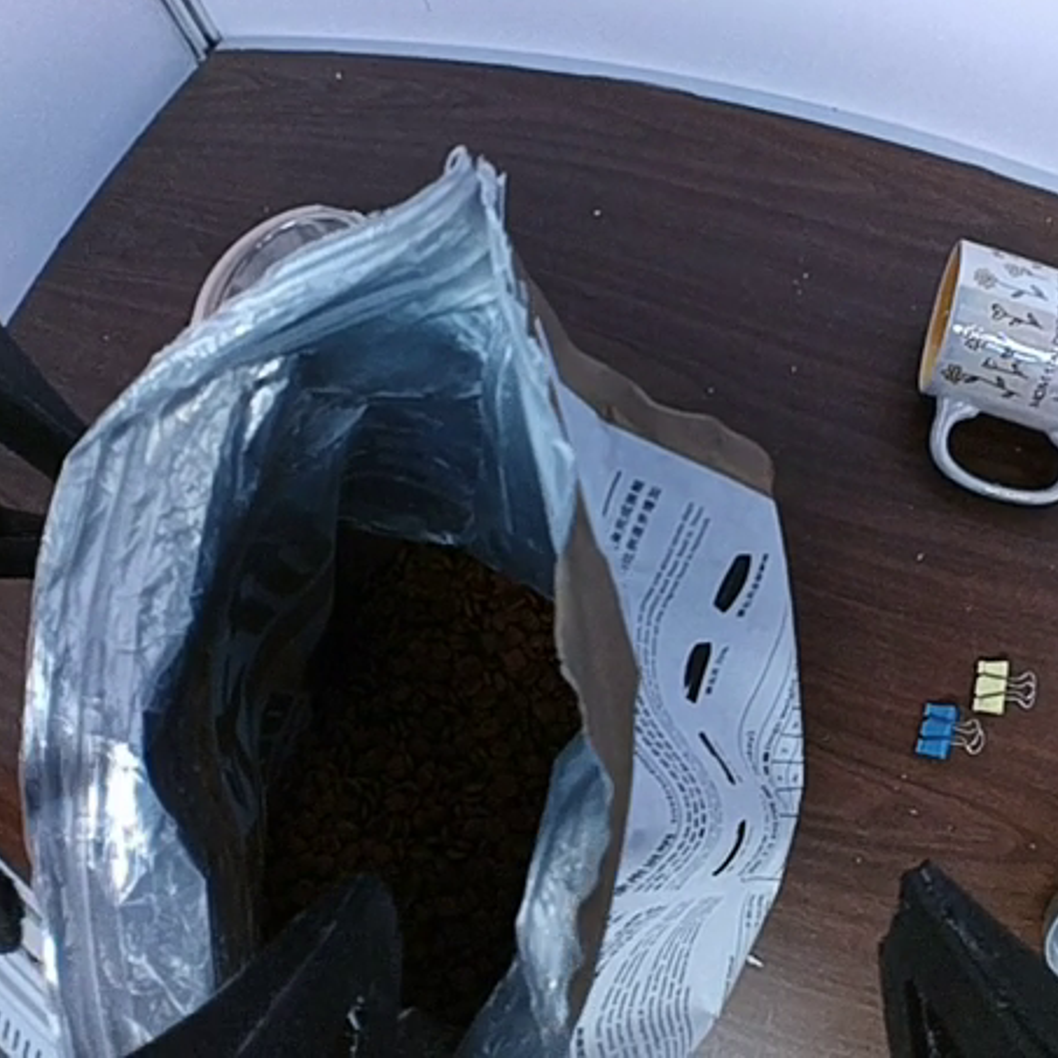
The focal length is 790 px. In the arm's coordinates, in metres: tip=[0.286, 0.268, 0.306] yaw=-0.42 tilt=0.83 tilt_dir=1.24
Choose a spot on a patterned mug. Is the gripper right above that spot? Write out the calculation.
Patterned mug: at (1049, 358)
Going straight down, the gripper lands at: (679, 871)
Gap right in the picture ≈ 0.186 m
Gap up in the picture ≈ 0.211 m
Picture right, in the arm's axes = (cos(yaw), sin(yaw)) = (cos(-0.42), sin(-0.42)) = (0.913, -0.408)
Picture up, in the arm's axes = (-sin(yaw), cos(yaw)) = (0.408, 0.913)
Move = gap right × picture right + gap up × picture up = 0.186 × (0.913, -0.408) + 0.211 × (0.408, 0.913) = (0.256, 0.117) m
Goal = tip + move = (0.286, 0.268) + (0.256, 0.117) = (0.542, 0.385) m
Length of the move = √(0.256² + 0.117²) = 0.281 m
Lined up (within 0.02 m)? 0.281 ≥ 0.02, so no
